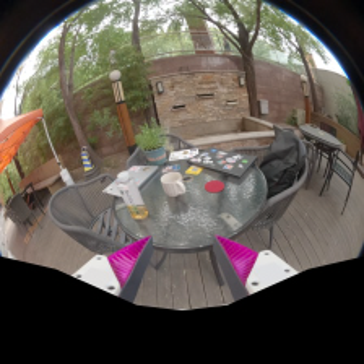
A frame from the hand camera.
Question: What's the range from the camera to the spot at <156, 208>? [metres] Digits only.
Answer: 0.573

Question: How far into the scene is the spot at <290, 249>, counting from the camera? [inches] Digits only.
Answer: 33.6

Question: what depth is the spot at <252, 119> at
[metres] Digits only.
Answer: 3.131

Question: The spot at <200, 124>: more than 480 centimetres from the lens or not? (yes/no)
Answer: No.

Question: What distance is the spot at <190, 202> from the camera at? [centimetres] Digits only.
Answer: 57.3

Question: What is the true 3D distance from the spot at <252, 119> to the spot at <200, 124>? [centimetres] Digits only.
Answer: 143.1

